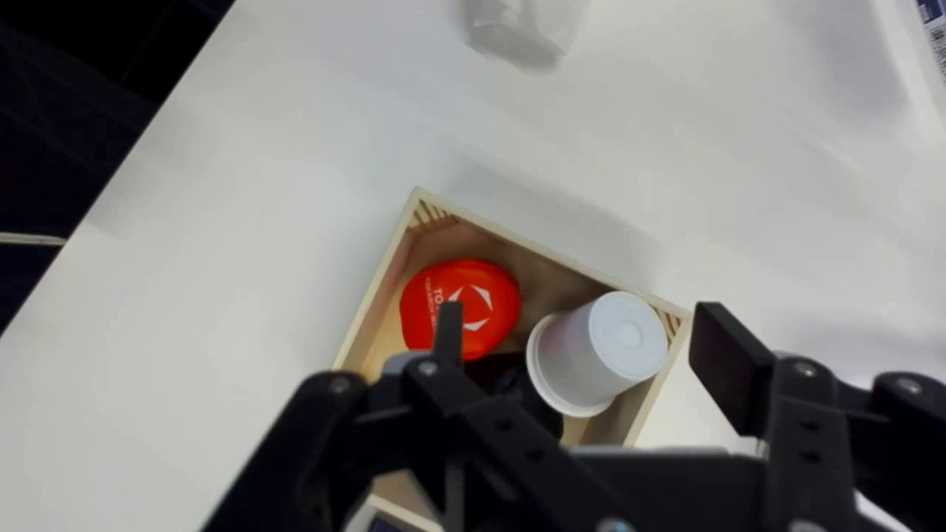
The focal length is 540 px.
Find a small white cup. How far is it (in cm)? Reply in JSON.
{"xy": [599, 352], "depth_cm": 20.3}
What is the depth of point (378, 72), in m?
0.296
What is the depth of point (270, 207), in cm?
29.9
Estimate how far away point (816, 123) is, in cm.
29.2
